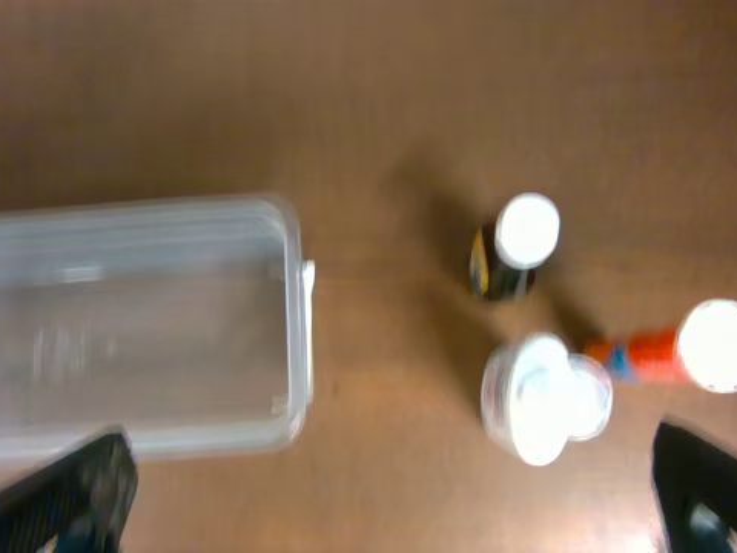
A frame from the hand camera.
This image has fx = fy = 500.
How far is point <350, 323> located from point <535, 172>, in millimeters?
182 millimeters.
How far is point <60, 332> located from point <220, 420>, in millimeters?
141 millimeters.
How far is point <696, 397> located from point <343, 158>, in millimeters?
307 millimeters.
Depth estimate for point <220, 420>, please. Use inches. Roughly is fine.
14 inches.
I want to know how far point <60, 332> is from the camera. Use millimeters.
374 millimeters.
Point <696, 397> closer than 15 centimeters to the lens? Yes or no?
No.
